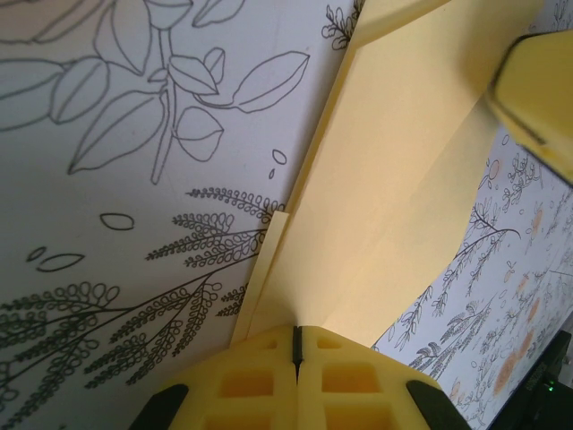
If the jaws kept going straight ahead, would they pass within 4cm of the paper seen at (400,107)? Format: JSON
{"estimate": false}
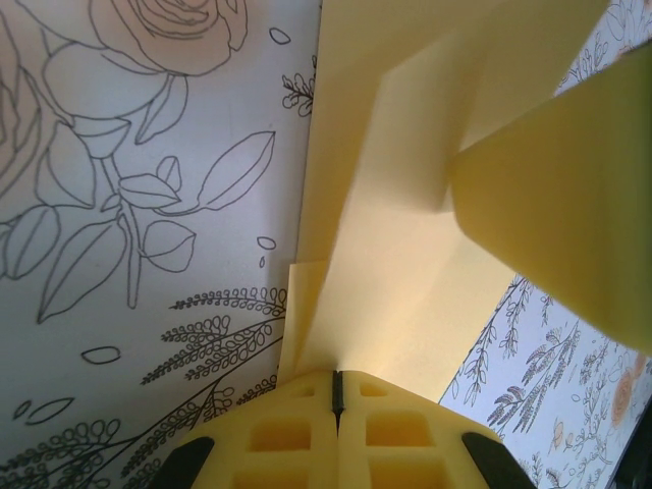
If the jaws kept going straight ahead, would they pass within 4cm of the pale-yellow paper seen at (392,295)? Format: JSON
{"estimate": true}
